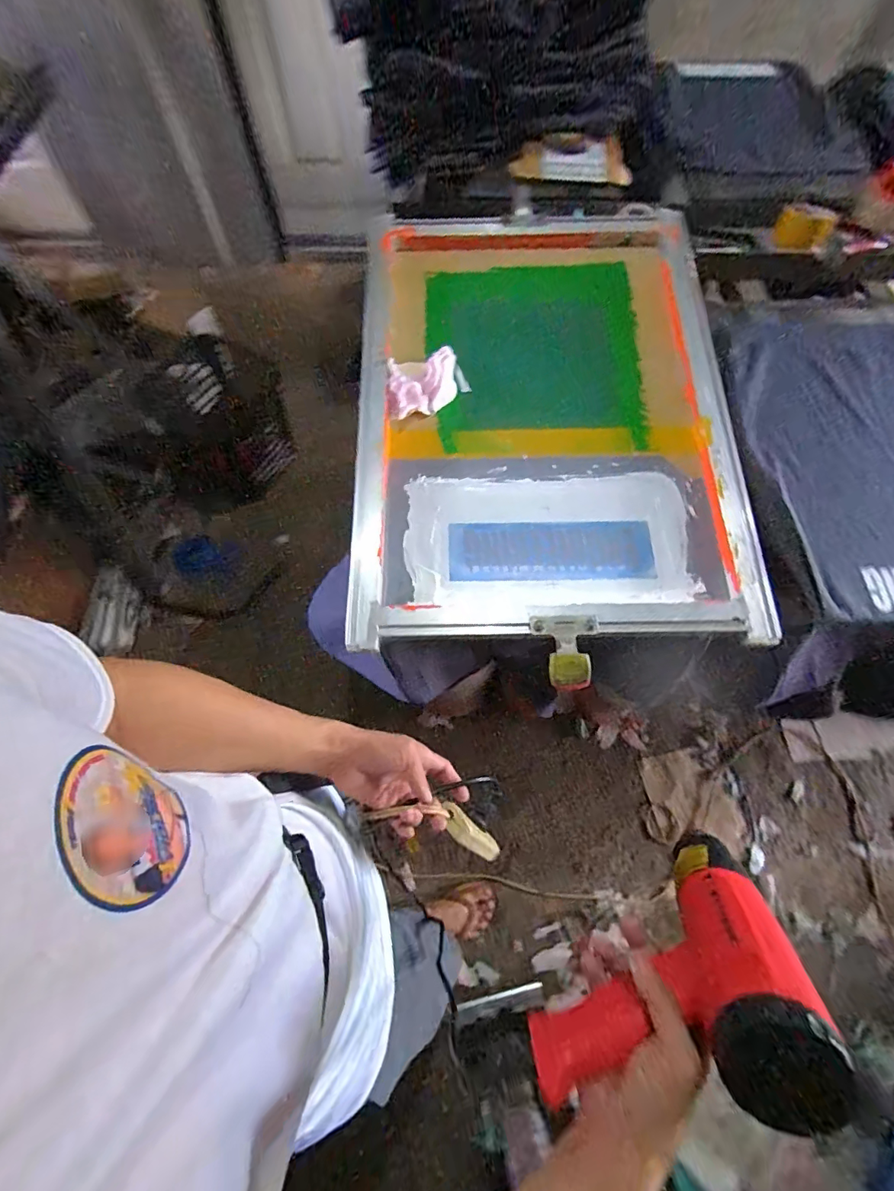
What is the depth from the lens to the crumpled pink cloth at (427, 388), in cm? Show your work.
Edge pixels: (449, 346), (392, 421)
True span parallel to the image plane ≈ 14.2 cm
Span in pixels = √((449 − 392)² + (421 − 346)²) = 94 px
Focal length ≈ 480 px
Depth = focal length × true span / span in pixels = 480 × 14.2 / 94 = 72.5 cm
